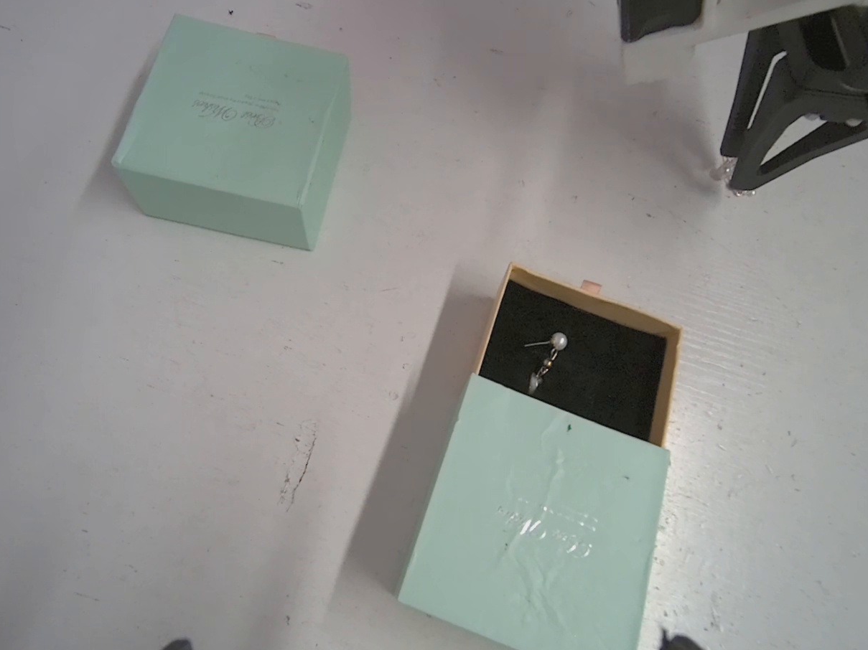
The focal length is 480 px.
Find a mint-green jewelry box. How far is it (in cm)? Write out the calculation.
Position in the image: (233, 138)
Opposite edges: (209, 228), (256, 35)
Span in pixels = sqrt((256 - 209)^2 + (228 - 35)^2) = 199 px
True span: about 9.6 cm
Distance from the camera = focal length * true span / span in pixels = 480 * 9.6 / 199 = 23.2 cm
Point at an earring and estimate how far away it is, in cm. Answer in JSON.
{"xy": [559, 338], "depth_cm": 23.0}
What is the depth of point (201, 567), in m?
0.206
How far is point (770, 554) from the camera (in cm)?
23.0
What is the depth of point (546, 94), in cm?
30.0
